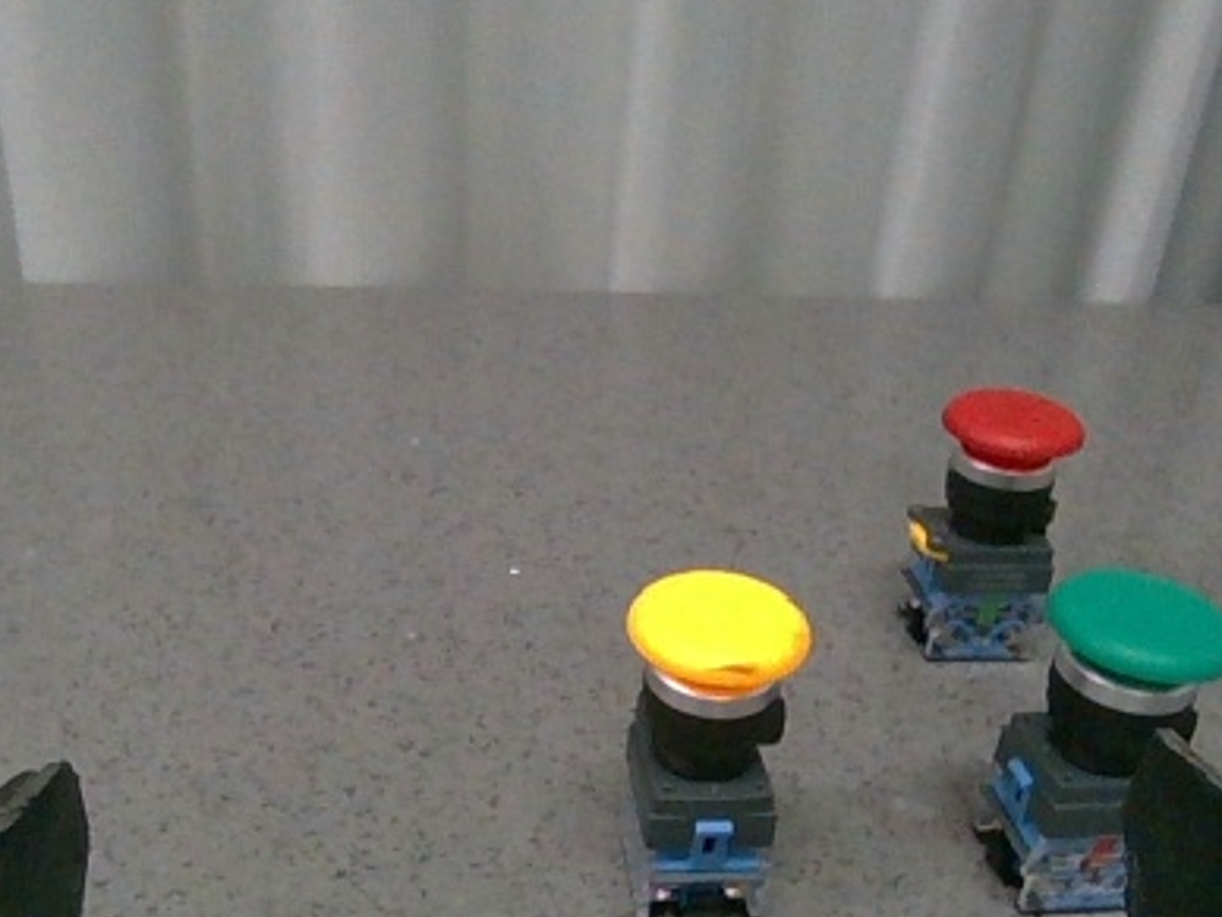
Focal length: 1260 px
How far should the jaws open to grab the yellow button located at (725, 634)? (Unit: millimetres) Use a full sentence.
For the yellow button located at (725, 634), the width is 39 mm.

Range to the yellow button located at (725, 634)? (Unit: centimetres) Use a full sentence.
Seen from the camera, the yellow button located at (725, 634) lies at a depth of 26.6 cm.

